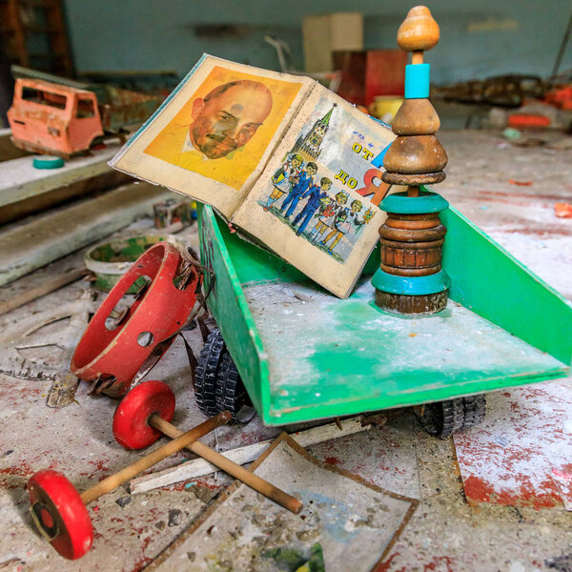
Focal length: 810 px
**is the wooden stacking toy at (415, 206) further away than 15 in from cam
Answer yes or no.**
Yes

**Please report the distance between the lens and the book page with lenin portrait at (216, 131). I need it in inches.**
30.6 in

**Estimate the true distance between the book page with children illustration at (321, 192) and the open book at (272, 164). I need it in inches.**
2.1 in

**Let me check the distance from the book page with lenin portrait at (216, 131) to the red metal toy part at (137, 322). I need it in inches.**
7.8 in

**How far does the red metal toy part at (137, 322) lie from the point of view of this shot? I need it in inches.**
29.5 in

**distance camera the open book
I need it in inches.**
29.8 in

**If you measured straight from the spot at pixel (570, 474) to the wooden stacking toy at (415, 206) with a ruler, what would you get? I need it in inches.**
10.1 in

